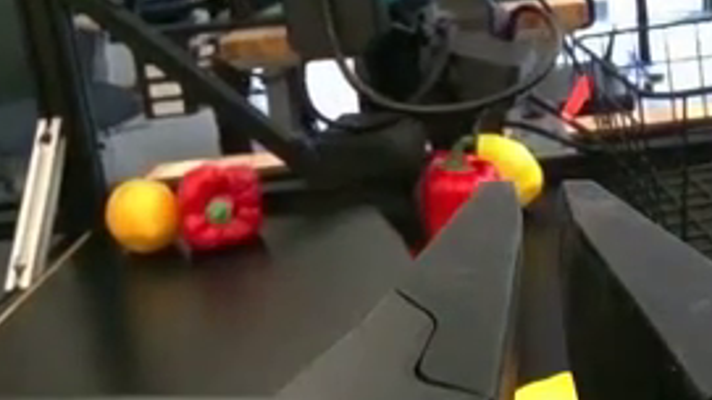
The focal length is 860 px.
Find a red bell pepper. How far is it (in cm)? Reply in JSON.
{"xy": [219, 193], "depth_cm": 68.9}
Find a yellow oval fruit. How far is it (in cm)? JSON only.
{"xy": [143, 209], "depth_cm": 68.1}
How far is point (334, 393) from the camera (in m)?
0.059
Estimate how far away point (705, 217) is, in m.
0.640
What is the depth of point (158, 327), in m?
0.565
